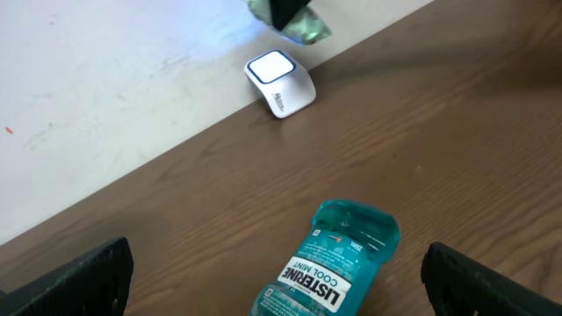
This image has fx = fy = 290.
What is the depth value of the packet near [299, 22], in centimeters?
35.5cm
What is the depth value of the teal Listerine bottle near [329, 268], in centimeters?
21.8cm
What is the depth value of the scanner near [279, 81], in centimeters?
48.9cm
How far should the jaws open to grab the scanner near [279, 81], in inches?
3.4in
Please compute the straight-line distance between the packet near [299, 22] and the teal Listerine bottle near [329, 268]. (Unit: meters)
0.289m
